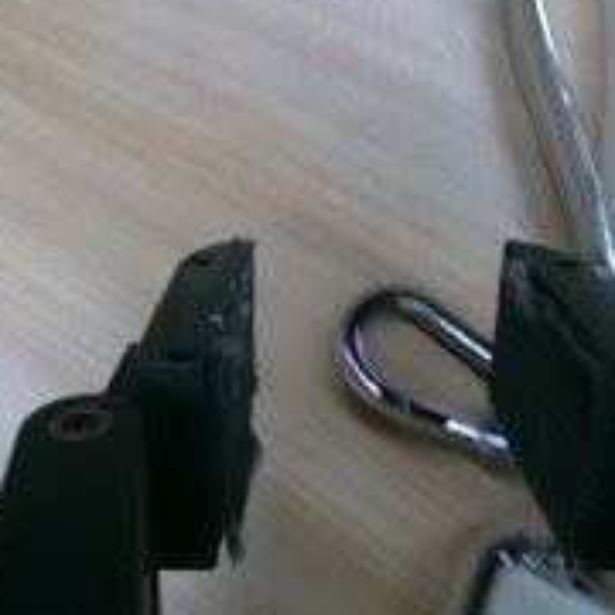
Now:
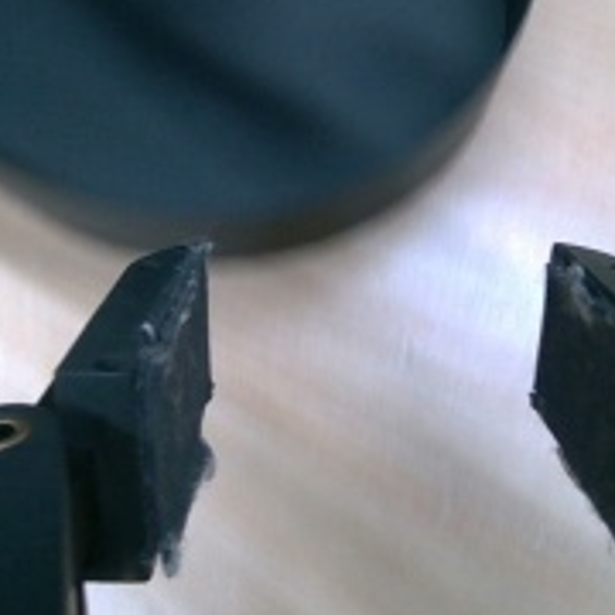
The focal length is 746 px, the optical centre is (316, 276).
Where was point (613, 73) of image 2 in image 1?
out of view
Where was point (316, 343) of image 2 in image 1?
out of view
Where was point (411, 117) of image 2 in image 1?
out of view
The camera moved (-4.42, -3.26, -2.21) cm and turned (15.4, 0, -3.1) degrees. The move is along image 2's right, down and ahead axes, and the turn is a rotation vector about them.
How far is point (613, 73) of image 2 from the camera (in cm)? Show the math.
In image 1: out of view, so can't triangulate
Depth by eye ≈ 19.1 cm
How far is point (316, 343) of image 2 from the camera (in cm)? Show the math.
In image 1: out of view, so can't triangulate
Depth by eye ≈ 16.9 cm
